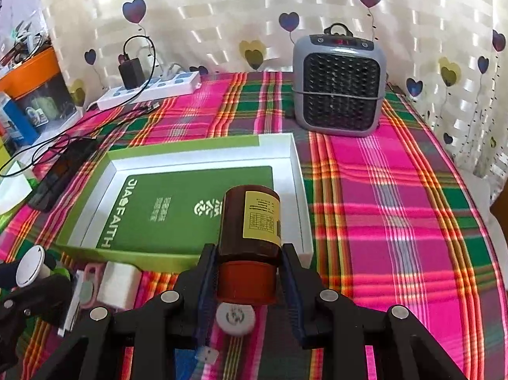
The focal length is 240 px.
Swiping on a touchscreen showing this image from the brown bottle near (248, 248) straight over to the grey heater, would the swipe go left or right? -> Right.
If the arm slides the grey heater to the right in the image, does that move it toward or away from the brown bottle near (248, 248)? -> Away from.
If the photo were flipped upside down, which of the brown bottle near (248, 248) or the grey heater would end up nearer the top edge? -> The brown bottle.
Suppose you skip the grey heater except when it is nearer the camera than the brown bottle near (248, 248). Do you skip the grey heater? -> Yes.
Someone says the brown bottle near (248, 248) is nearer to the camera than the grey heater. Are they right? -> Yes.
